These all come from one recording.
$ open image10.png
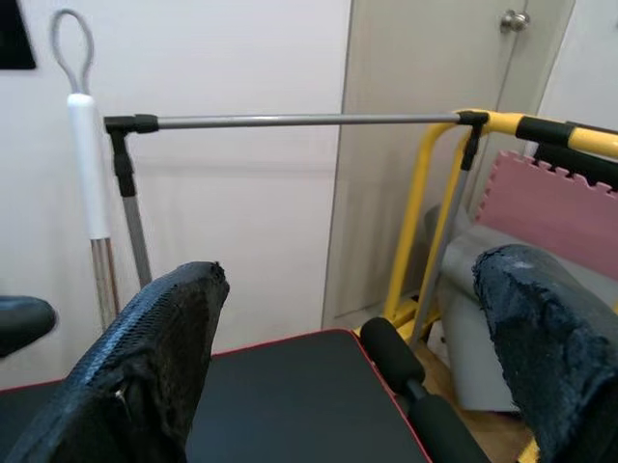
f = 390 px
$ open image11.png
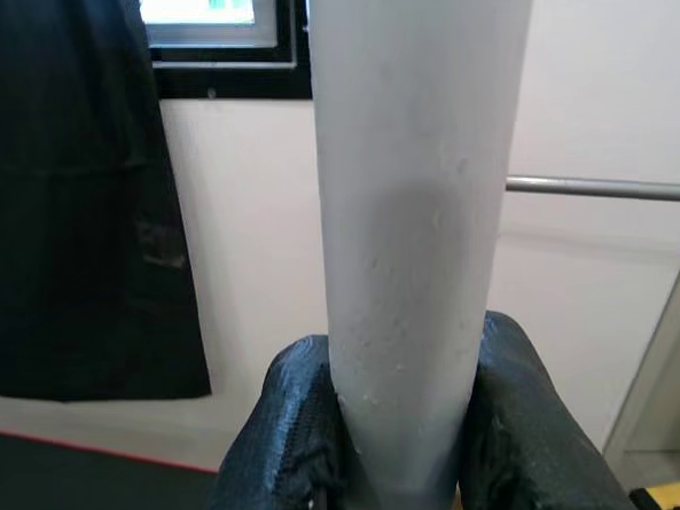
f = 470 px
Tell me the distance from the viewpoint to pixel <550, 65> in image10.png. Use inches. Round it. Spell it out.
Forty-three inches

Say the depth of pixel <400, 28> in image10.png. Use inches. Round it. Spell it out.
Thirty-two inches

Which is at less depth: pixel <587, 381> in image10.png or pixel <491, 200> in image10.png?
Pixel <587, 381> in image10.png

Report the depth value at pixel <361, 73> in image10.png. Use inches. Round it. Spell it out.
Thirty-two inches

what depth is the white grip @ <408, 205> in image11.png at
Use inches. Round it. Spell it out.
Two inches

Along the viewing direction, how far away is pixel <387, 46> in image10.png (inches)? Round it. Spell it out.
Thirty-three inches

